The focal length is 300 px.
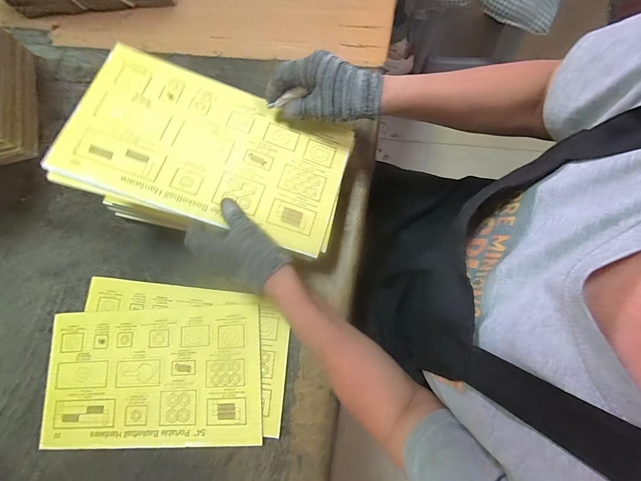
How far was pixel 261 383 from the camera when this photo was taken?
403 mm

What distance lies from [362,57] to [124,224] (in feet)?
1.529

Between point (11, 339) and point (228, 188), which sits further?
point (11, 339)

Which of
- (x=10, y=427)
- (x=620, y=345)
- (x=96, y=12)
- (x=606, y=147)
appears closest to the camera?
(x=620, y=345)

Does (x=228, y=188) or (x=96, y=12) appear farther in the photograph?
(x=96, y=12)

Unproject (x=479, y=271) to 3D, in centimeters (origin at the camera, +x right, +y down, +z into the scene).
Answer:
(13.8, 2.7, 26.1)

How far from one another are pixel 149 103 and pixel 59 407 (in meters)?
0.419

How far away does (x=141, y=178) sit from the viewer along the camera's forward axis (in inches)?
13.62

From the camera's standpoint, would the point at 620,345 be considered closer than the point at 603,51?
Yes

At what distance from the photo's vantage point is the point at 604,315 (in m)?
0.160

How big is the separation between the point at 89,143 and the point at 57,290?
260mm

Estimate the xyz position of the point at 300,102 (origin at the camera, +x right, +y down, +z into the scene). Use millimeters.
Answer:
(-23, -166, 359)

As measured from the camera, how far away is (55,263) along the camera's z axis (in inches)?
18.46

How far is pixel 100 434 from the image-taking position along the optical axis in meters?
0.394

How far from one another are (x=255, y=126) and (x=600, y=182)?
1.137ft

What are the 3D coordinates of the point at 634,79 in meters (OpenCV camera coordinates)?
(0.225, -0.115, 0.215)

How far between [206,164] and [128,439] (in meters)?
0.369

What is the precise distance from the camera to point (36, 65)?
20.81 inches

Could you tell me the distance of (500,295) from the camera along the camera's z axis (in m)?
0.232

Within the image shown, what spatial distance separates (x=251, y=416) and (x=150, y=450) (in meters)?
0.135

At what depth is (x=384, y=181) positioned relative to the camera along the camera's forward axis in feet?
1.737

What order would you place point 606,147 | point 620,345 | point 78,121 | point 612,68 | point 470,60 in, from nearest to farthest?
point 620,345
point 606,147
point 612,68
point 78,121
point 470,60

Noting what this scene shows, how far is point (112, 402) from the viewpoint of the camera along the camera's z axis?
15.98 inches
